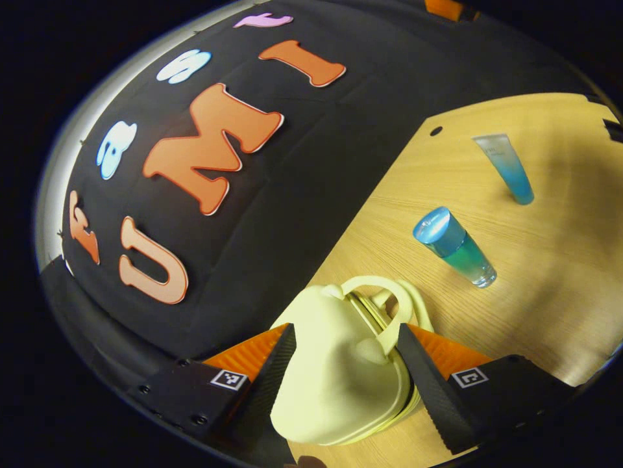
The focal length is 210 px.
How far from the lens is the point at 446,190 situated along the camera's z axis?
396mm

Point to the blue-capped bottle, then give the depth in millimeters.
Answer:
[453,246], 167 millimeters

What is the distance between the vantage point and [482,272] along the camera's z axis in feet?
0.62

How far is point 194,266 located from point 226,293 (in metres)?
0.16

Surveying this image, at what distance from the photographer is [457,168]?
397mm

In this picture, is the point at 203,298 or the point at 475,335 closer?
the point at 475,335

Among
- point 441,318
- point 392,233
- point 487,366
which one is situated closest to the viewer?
point 487,366

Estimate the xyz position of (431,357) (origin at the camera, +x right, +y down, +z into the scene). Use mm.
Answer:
(61, 77, 80)

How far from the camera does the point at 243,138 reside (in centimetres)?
53.9

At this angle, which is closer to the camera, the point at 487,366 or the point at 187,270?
the point at 487,366

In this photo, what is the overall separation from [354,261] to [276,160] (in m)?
0.42

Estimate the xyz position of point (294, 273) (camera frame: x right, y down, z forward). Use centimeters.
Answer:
(-6.0, 15.6, 70.6)

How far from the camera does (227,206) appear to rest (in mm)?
608

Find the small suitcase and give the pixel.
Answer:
(336, 370)

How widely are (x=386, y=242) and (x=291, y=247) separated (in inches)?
12.55

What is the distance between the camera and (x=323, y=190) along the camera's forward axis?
66.1cm

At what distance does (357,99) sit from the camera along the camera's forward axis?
596 millimetres

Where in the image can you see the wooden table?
(566, 259)

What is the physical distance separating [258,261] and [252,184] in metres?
0.28

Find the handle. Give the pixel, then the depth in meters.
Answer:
(403, 305), 0.216 meters

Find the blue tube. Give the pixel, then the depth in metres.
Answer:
(508,169), 0.177 metres

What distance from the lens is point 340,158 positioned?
644 millimetres
